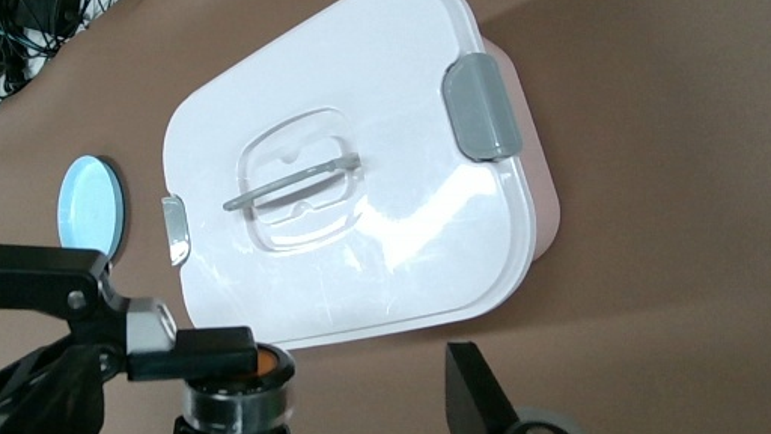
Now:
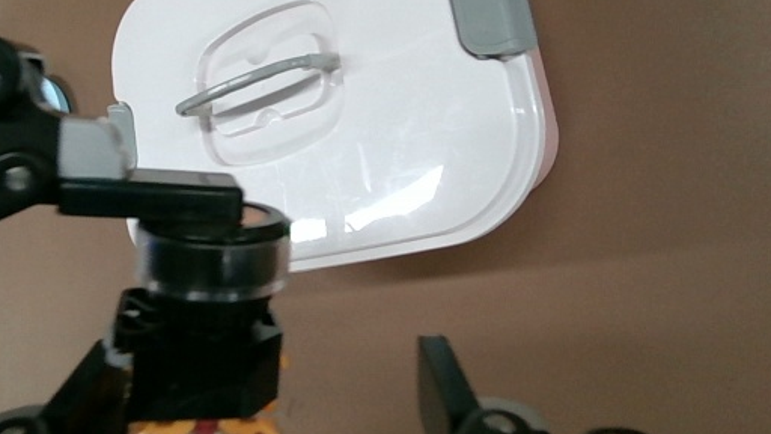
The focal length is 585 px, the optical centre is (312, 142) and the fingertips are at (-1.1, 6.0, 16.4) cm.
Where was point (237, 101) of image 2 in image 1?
[274, 196]
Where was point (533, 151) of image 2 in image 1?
[527, 237]
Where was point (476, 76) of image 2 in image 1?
[474, 176]
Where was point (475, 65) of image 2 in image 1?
[472, 167]
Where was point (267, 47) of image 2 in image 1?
[297, 148]
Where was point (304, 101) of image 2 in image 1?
[332, 195]
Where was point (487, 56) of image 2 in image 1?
[481, 160]
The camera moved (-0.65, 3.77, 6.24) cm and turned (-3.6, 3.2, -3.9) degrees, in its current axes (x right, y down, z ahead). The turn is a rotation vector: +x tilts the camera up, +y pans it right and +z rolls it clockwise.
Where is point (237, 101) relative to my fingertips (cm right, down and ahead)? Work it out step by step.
In image 1: (274, 196)
Lens distortion: small
Without the rotation = (274, 196) rotated by (3.6, -3.2, 3.9) degrees = (239, 155)
Shift in y = 155 - 101 = 54 px
Pixels from centre = 155 - 142 = 13 px
Depth = (focal length * move down - pixels from centre * move ahead) / shift = (585 * 3.77 - 13 * 6.24) / 54 = (2205.45 - 81.12) / 54 = 2124.33 / 54 = 39.3 cm
Right of the camera = (x - centre x) * depth / focal length = (237 - 312) * 39.3 / 585 = -5.0 cm
Down from the camera = (y - centre y) * depth / focal length = (101 - 142) * 39.3 / 585 = -2.8 cm
Offset = (right, down, depth) - fingertips = (-5.0, -2.8, 39.3) - (-1.1, 6.0, 16.4) = (-3.9, -8.8, 22.9) cm
Between the fingers? no
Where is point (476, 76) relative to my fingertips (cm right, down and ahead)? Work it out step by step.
In image 1: (474, 176)
Lens distortion: small
Without the rotation = (474, 176) rotated by (3.6, -3.2, 3.9) degrees = (438, 149)
Shift in y = 149 - 76 = 73 px
Pixels from centre = 149 - 142 = 7 px
Depth = (focal length * move down - pixels from centre * move ahead) / shift = (585 * 3.77 - 7 * 6.24) / 73 = (2205.45 - 43.68) / 73 = 2161.77 / 73 = 29.6 cm
Right of the camera = (x - centre x) * depth / focal length = (476 - 312) * 29.6 / 585 = 8.3 cm
Down from the camera = (y - centre y) * depth / focal length = (76 - 142) * 29.6 / 585 = -3.3 cm
Offset = (right, down, depth) - fingertips = (8.3, -3.3, 29.6) - (-1.1, 6.0, 16.4) = (9.4, -9.3, 13.2) cm
Between the fingers? no
